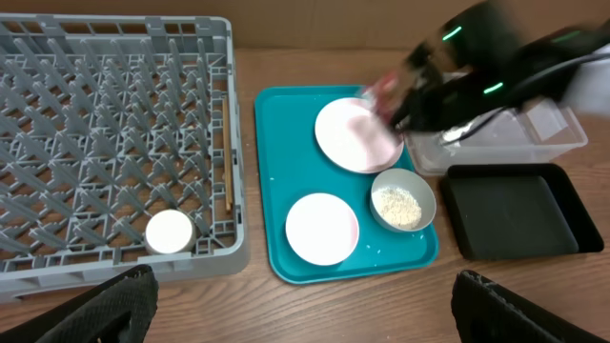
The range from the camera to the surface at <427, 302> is 52cm.
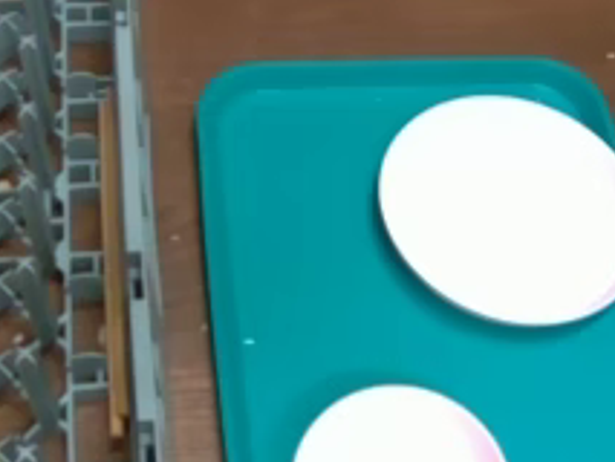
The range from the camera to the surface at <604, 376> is 59cm.
